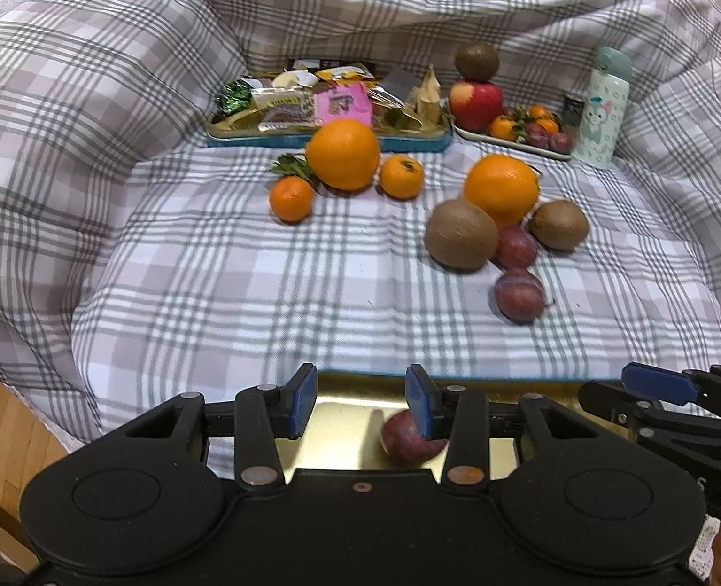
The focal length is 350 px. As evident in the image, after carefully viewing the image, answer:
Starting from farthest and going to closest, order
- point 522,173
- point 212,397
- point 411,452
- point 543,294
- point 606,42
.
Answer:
point 606,42
point 522,173
point 543,294
point 212,397
point 411,452

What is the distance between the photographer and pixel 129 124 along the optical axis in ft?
0.925

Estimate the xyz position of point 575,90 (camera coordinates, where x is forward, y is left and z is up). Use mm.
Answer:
(433, -361, 340)

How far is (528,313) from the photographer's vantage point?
0.238m

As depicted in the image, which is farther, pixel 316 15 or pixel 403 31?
pixel 403 31

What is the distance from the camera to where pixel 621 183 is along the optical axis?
1.319 ft

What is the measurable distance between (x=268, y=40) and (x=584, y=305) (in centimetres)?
55.0

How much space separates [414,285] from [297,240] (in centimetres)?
10.6

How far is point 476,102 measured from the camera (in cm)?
38.9

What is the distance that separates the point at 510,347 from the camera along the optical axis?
237 millimetres

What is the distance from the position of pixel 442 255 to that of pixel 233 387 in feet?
0.595

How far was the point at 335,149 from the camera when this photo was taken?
298 mm

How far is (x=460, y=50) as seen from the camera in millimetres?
360

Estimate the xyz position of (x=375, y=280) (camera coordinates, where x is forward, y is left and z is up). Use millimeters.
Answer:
(272, -11, 10)

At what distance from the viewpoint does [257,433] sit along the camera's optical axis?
76 mm

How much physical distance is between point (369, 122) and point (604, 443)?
0.391 m

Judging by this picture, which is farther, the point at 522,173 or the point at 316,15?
the point at 316,15

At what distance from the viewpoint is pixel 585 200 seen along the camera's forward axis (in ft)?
1.191

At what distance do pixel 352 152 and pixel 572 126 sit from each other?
402mm

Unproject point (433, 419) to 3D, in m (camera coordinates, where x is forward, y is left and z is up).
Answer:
(0.099, -0.022, -0.038)

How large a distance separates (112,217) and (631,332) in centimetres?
54.4

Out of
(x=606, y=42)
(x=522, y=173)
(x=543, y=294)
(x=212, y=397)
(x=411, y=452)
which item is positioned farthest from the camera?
(x=606, y=42)

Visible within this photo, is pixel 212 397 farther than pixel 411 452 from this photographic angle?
Yes
